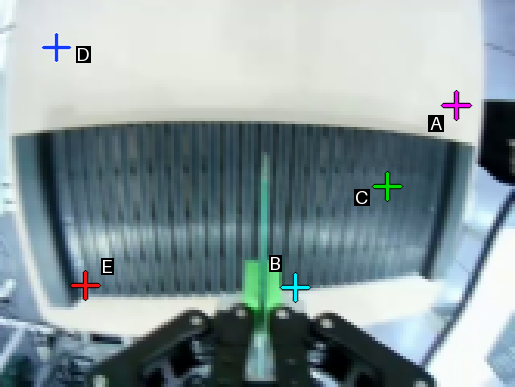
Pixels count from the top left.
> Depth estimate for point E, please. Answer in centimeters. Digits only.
25.6
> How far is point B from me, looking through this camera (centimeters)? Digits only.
30.8
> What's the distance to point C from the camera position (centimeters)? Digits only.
29.0
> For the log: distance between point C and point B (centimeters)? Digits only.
14.9
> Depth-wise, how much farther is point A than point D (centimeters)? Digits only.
9.5
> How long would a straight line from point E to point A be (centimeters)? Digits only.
49.1
